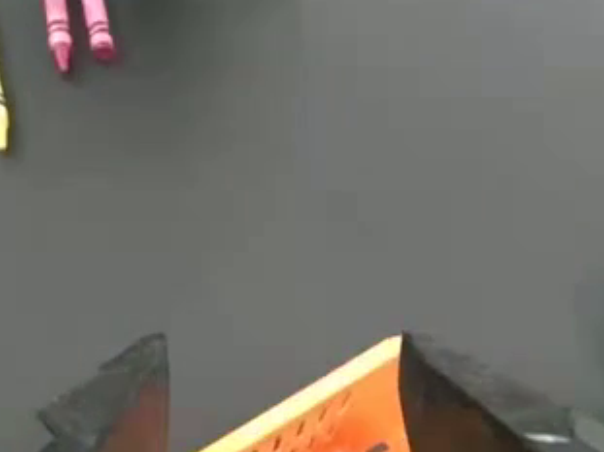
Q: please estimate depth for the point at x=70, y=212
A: Around 221 mm.
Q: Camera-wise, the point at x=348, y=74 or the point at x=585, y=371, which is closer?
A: Pretty sure it's the point at x=585, y=371.
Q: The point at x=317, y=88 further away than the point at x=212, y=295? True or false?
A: true
